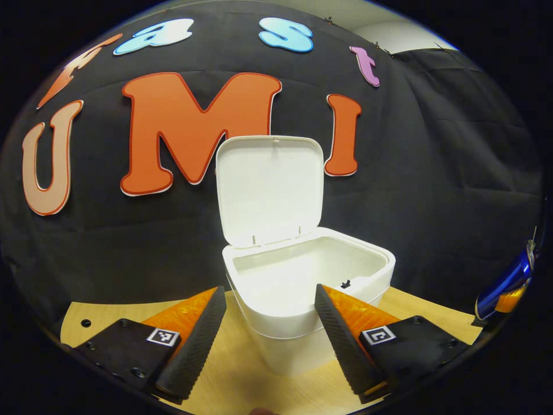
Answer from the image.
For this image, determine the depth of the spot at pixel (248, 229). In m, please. 0.288
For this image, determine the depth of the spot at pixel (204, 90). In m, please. 0.289
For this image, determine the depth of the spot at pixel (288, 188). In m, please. 0.293
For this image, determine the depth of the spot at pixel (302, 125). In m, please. 0.415
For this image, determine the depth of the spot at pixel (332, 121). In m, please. 0.454
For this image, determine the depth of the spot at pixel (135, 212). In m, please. 0.298
